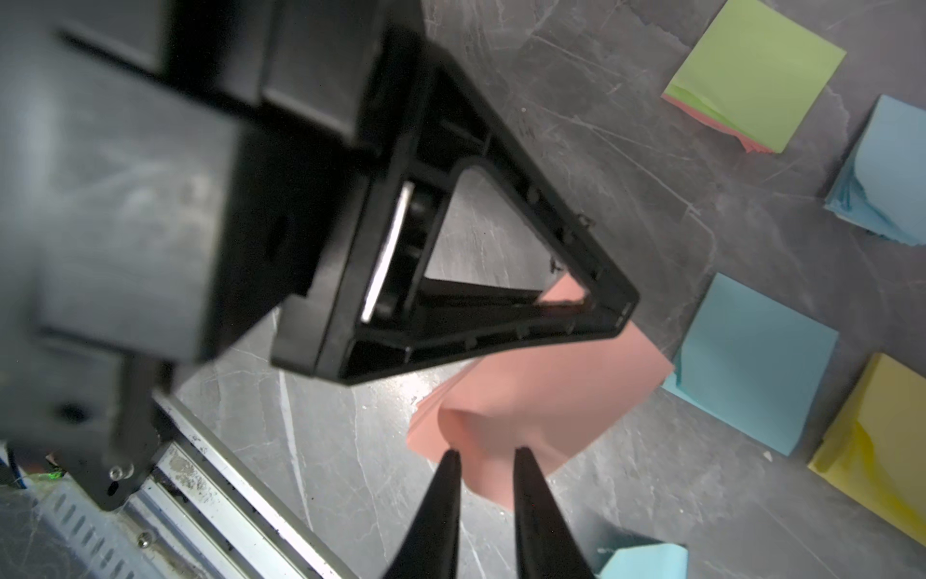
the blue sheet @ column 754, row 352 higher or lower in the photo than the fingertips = higher
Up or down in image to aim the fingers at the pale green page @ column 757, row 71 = up
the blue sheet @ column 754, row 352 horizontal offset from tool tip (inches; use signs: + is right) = +7
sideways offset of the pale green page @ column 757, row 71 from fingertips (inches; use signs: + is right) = +7
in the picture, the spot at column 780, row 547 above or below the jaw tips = below
